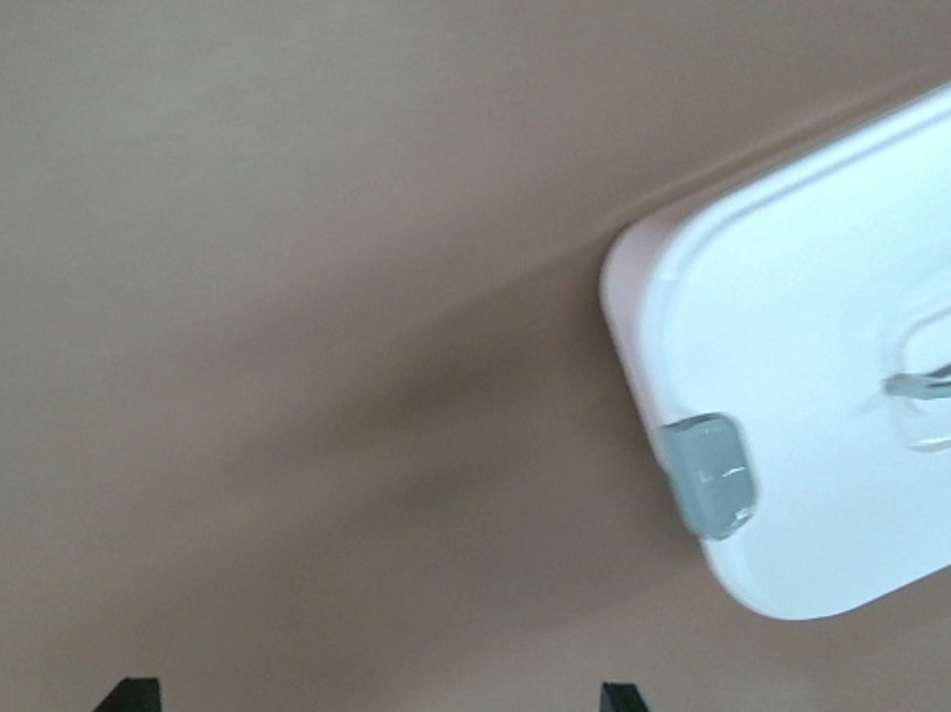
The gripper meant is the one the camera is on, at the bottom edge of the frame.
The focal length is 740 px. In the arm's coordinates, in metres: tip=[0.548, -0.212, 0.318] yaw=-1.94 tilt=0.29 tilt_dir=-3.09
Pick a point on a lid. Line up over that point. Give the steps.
Lid: pixel (827, 324)
Going straight down, the gripper lands at: (349, 342)
Offset right in the picture ≈ 0.219 m
Offset up in the picture ≈ 0.032 m
Picture right, in the arm's axes = (cos(yaw), sin(yaw)) = (cos(-1.94), sin(-1.94)) = (-0.361, -0.933)
Picture up, in the arm's axes = (-sin(yaw), cos(yaw)) = (0.933, -0.361)
Move = offset right × picture right + offset up × picture up = 0.219 × (-0.361, -0.933) + 0.032 × (0.933, -0.361) = (-0.049, -0.216) m
Goal = tip + move = (0.548, -0.212) + (-0.049, -0.216) = (0.499, -0.428) m
Length of the move = √((-0.049)² + (-0.216)²) = 0.221 m
Lined up already (within 0.02 m)? 0.221 ≥ 0.02, so no
